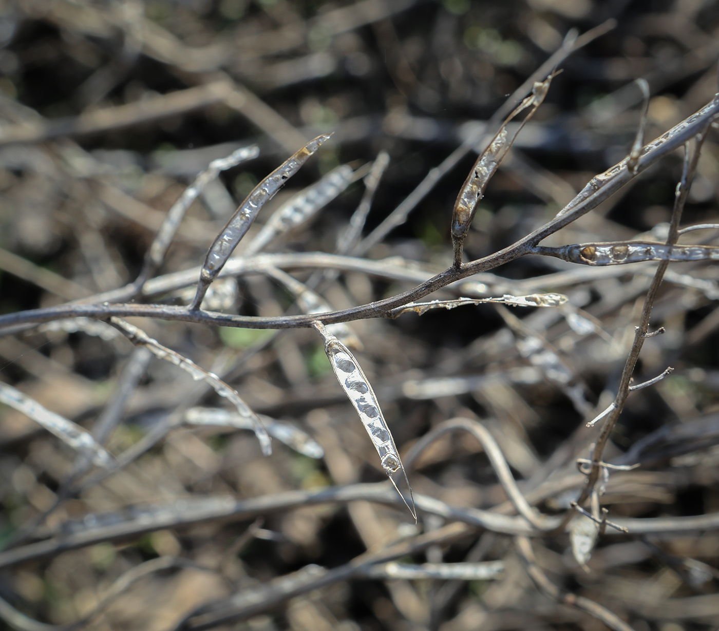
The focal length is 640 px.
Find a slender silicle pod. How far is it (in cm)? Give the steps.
Pixel: (365, 407)
Opposite edges: (318, 321), (415, 519)
Size in pixels = √((415 − 318)² + (519 − 321)²) = 220 px
Real size ≈ 4.3 cm
Depth = focal length × real size / size in pixels = 640 × 4.3 / 220 = 12.5 cm
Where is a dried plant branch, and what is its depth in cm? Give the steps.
Pixel: (645, 318)
Opposite edges: (582, 501), (706, 128)
Size in pixels = √((706 − 582)² + (501 − 128)²) = 393 px
Real size ≈ 7.8 cm
Depth = focal length × real size / size in pixels = 640 × 7.8 / 393 = 12.7 cm
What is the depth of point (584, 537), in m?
0.171
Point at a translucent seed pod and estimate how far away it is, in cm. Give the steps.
Pixel: (490, 168)
Opposite edges: (454, 263), (553, 72)
Size in pixels = √((553 − 454)² + (263 − 72)²) = 215 px
Real size ≈ 4.2 cm
Depth = focal length × real size / size in pixels = 640 × 4.2 / 215 = 12.5 cm
